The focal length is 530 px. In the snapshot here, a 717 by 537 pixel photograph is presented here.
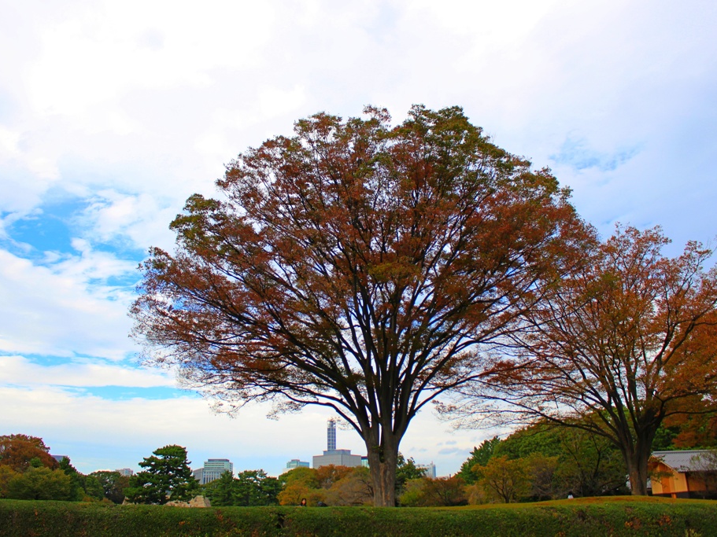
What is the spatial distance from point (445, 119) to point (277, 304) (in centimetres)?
677

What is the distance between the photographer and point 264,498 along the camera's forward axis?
49086 mm

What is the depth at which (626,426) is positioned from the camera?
18686 mm

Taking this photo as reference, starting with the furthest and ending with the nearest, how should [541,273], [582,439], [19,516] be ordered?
[582,439], [541,273], [19,516]

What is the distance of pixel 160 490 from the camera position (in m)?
38.8

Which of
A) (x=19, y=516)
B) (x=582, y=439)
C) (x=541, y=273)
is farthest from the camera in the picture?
(x=582, y=439)

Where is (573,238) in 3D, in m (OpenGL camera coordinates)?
(5.55, 0.78, -13.68)

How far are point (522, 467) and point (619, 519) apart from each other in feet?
68.4

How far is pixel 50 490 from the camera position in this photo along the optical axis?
3598 centimetres

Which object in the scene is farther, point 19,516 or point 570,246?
point 570,246

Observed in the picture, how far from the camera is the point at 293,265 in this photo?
1346 centimetres

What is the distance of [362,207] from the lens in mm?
13718

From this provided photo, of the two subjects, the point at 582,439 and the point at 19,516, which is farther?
the point at 582,439

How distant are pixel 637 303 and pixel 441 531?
36.7 feet

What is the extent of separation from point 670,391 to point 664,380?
390 mm

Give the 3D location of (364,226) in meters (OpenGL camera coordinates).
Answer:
(0.14, 1.12, -13.90)

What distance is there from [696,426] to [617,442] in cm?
956

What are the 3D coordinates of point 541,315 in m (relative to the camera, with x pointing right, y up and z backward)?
(5.01, -1.29, -14.46)

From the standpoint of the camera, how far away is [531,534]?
9.50m

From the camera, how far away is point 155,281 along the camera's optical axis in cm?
1331

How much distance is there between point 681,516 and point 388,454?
651 cm

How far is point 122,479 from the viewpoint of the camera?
72.0 metres

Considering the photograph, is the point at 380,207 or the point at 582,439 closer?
the point at 380,207
